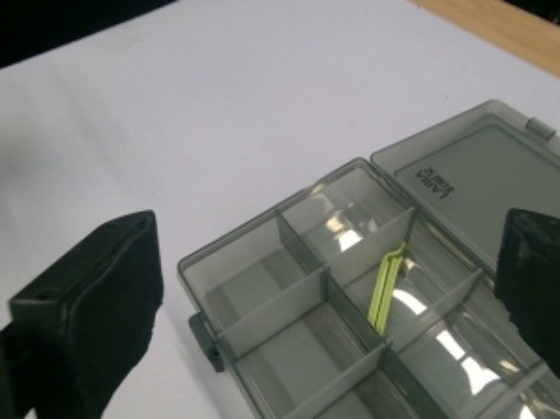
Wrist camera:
estimated 3D distance, the spot at (512, 131) to the spot at (294, 15): 26.0 cm
estimated 3D distance, the spot at (394, 152) to the spot at (454, 40): 18.7 cm
estimated 3D distance, the spot at (197, 223) to the spot at (167, 144): 8.9 cm
camera-to-spot at (197, 223) distance: 28.9 cm
sensor-to-spot at (454, 40) distance: 37.9 cm
